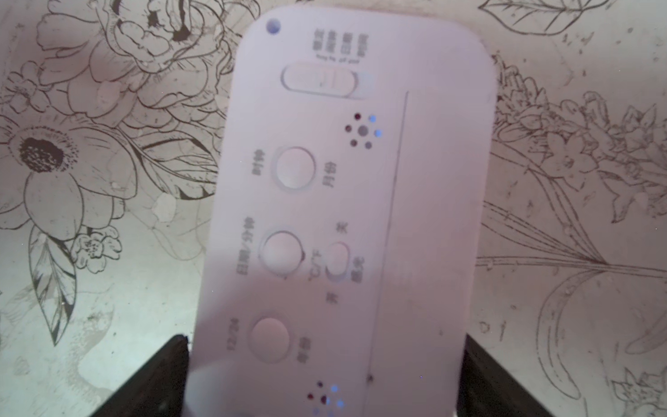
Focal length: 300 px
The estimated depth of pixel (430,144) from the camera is 8.4 cm.
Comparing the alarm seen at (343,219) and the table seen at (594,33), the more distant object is the table.
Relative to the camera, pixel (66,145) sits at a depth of 13.6 cm.
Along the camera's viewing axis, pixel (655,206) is 12.9 cm out.
